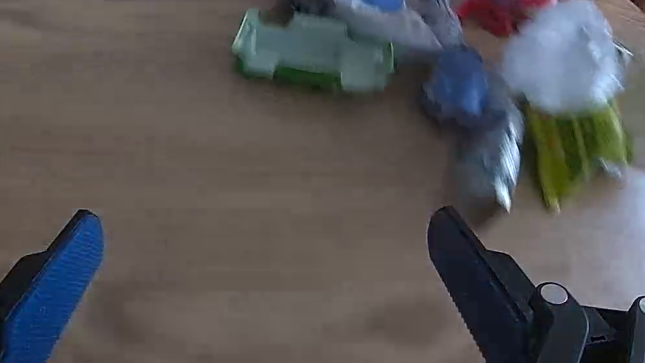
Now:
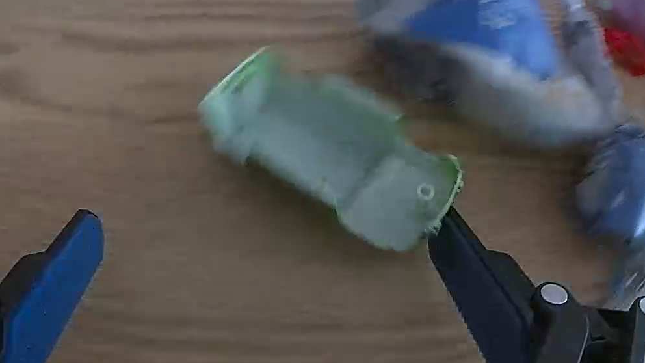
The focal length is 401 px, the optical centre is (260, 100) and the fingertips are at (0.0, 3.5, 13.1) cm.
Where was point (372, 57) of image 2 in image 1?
[283, 2]
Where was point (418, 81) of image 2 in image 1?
[315, 13]
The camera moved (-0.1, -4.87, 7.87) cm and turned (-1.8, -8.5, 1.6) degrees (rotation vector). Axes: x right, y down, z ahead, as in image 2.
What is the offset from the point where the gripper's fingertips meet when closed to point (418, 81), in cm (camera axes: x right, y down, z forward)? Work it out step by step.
In image 1: (315, 13)
Lens distortion: small
With the camera's turn undone = (315, 13) rotated by (1.8, 8.5, -1.6) degrees = (375, -6)
Disparity in y = -6 - 81 = -87 px
Pixels from centre = -6 - 100 = -106 px
Depth = (focal length * move down - pixels from centre * move ahead) / disparity = (401 * (-4.87) - (-106) * 7.87) / (-87) = (-1952.87 - (-834.22)) / (-87) = -1118.65 / (-87) = 12.9 cm
Right of the camera: about 5.4 cm
Down from the camera: about -0.6 cm
From the fingertips = (right, down, depth) - fingertips = (5.4, -0.6, 12.9) - (0.0, 3.5, 13.1) = (5.4, -4.1, -0.2) cm
Between the fingers? no
